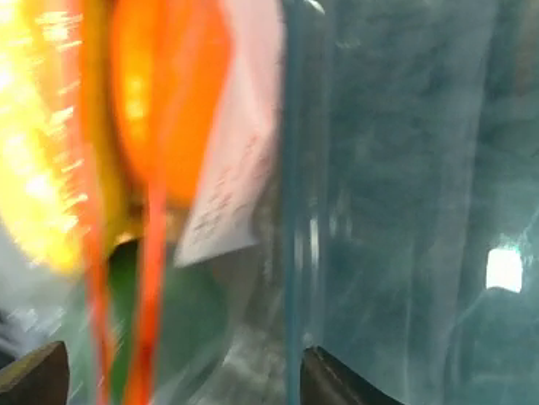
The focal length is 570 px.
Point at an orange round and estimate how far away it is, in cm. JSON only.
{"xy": [194, 47], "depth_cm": 17.0}
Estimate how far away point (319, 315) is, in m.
0.303
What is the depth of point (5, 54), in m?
0.178
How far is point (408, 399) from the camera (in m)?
0.282
